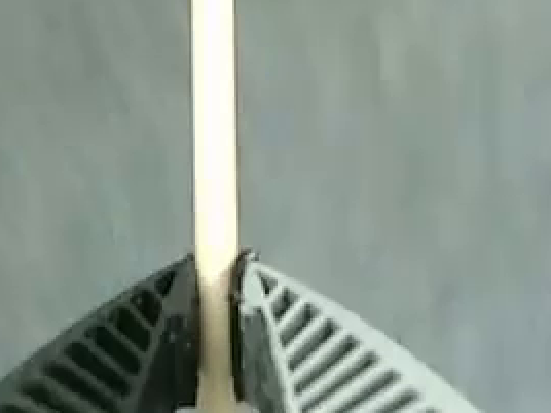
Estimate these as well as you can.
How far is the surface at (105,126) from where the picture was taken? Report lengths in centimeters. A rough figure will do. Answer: 27cm
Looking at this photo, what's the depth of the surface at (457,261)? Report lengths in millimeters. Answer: 256mm
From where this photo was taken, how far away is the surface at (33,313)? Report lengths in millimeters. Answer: 260mm
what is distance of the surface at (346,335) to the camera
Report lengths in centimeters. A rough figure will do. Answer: 11cm
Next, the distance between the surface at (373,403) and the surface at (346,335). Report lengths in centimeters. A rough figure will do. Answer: 1cm
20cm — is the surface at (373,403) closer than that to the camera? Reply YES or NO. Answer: YES
